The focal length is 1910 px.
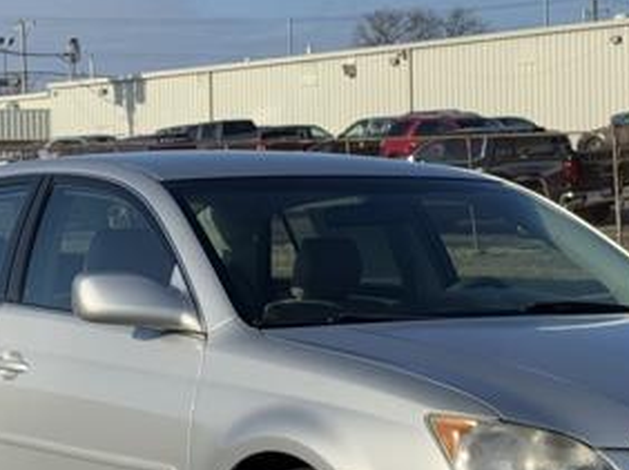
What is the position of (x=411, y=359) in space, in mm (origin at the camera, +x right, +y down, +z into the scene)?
(262, 337, 5163)

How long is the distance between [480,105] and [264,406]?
2862 inches

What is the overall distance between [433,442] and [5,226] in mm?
2357

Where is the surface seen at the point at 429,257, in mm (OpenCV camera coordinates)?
(371, 72, 6184)

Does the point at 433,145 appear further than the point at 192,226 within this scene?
Yes

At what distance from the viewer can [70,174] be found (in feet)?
21.2

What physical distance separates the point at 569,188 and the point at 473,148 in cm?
318

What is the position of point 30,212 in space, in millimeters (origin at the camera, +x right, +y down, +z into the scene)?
(-964, -74, 6543)

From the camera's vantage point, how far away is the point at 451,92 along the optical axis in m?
78.2

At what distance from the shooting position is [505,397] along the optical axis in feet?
16.0

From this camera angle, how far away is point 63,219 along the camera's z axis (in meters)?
6.42

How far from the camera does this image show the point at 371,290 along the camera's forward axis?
19.5ft

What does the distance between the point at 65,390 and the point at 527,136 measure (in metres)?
26.5

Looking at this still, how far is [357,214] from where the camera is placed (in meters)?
6.22

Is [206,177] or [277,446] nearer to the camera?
[277,446]

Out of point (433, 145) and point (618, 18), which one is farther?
point (618, 18)

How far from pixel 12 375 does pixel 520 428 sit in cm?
202

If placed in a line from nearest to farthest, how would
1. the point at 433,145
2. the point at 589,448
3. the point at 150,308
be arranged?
the point at 589,448 → the point at 150,308 → the point at 433,145

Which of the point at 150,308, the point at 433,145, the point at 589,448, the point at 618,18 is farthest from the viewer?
the point at 618,18

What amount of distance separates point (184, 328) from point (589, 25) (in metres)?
69.5

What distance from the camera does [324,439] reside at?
503cm

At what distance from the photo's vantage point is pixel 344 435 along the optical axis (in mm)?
4998

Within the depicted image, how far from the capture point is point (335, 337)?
215 inches
